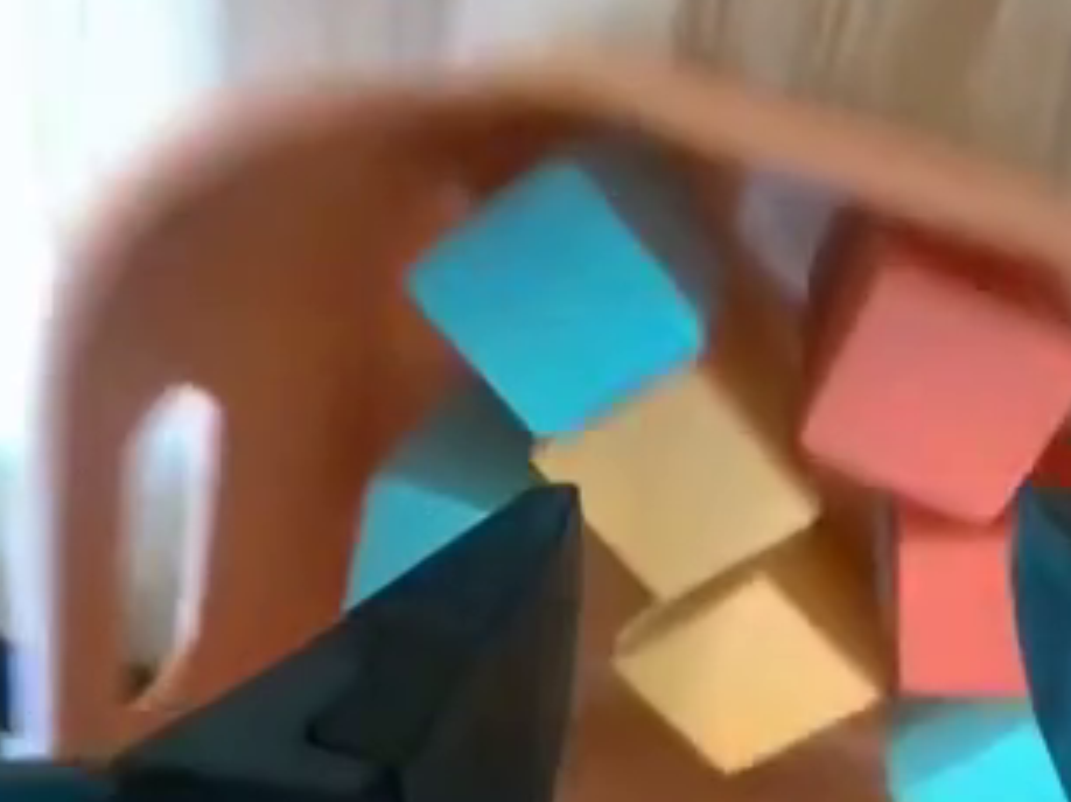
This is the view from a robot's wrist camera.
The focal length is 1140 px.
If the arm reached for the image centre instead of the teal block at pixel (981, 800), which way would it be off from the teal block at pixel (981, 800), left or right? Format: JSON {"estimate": "left"}
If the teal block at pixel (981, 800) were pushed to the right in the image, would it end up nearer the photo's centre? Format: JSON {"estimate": "no"}
